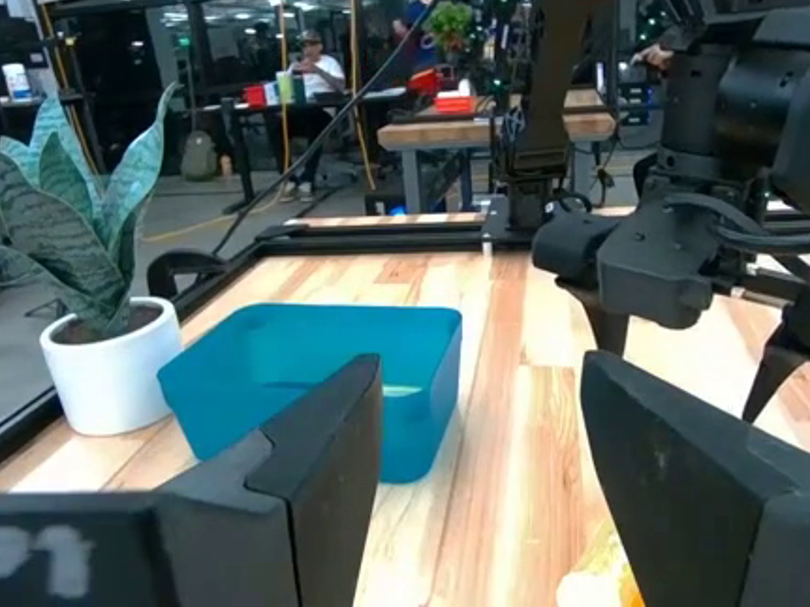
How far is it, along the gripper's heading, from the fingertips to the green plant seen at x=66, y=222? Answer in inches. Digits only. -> 11.0
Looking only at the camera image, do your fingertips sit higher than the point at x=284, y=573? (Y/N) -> Y
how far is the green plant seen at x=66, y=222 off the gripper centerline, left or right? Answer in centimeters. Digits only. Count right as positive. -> -24.7
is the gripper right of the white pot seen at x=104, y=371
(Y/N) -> Y
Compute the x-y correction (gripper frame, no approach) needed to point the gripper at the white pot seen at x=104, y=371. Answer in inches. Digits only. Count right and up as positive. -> -9.8, -6.2
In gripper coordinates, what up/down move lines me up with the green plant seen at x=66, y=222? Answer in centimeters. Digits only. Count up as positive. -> -4.6
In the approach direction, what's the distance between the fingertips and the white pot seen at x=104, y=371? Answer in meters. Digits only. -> 0.289
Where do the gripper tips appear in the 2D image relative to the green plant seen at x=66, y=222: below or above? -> below
